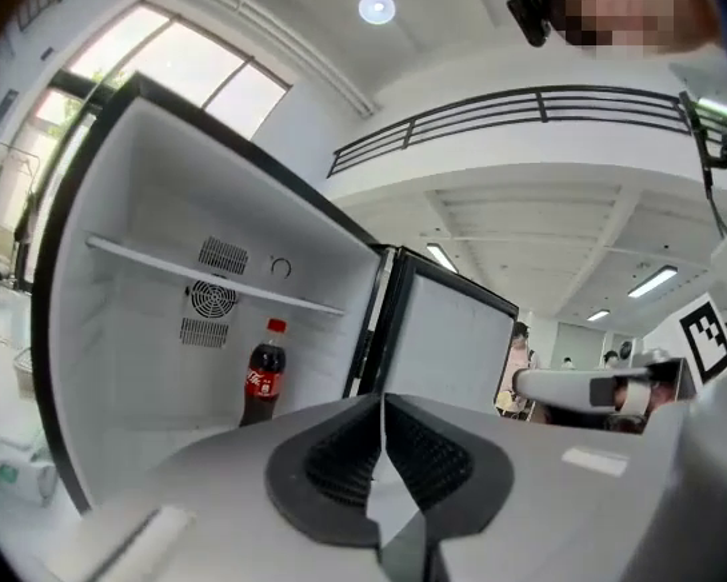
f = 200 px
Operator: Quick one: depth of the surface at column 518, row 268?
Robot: 3.06 m.
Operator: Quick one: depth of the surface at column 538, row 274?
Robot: 2.89 m.
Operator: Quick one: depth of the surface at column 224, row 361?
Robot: 0.36 m.
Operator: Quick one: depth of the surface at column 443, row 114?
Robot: 1.95 m.
